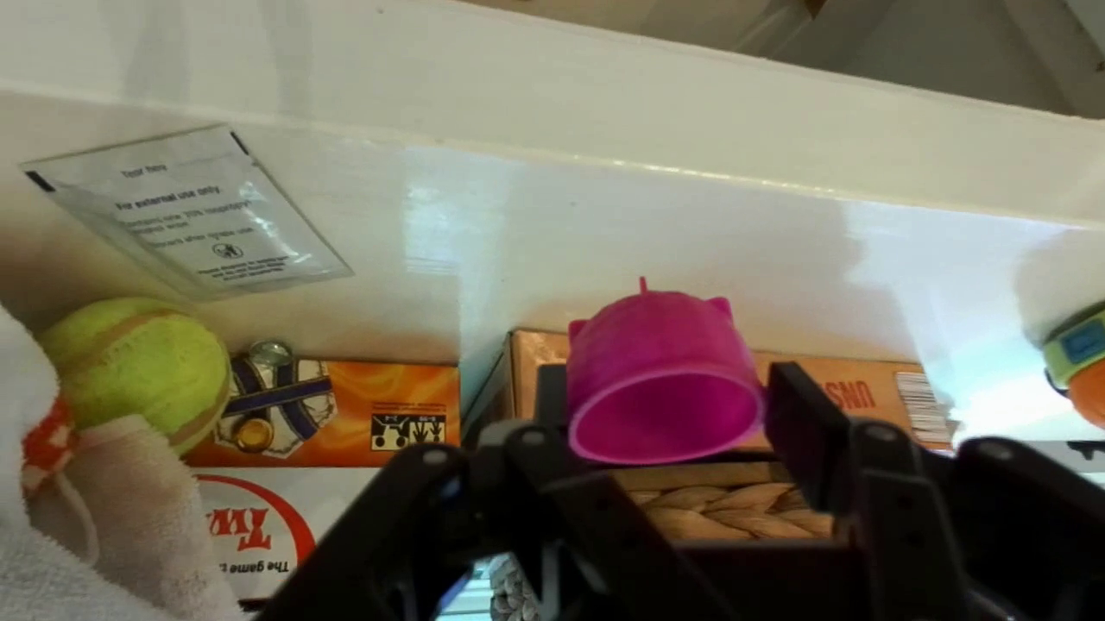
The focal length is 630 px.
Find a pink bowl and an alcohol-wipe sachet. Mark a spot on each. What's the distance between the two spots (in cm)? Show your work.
Pink bowl: pixel (660, 333), depth ≈ 15.6 cm
Alcohol-wipe sachet: pixel (199, 216), depth ≈ 20.3 cm
Gap across the image ≈ 14.4 cm
Depth gap = 20.3 − 15.6 = 4.7 cm
Straight-line distance = √(gap across the image² + depth gap²) = √(14.4² + 4.7²) = 15.1 cm
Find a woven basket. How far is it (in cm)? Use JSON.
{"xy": [733, 508], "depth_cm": 27.9}
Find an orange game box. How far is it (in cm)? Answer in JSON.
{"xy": [344, 414], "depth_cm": 28.8}
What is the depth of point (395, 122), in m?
0.18
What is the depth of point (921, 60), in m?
0.57
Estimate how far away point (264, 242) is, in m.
0.22
